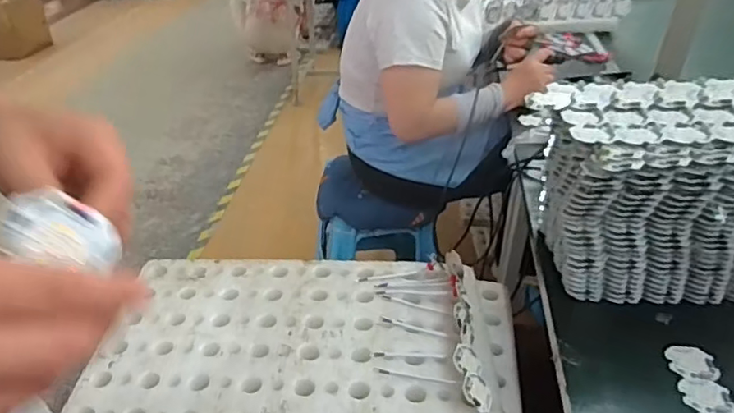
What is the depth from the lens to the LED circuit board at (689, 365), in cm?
64.0
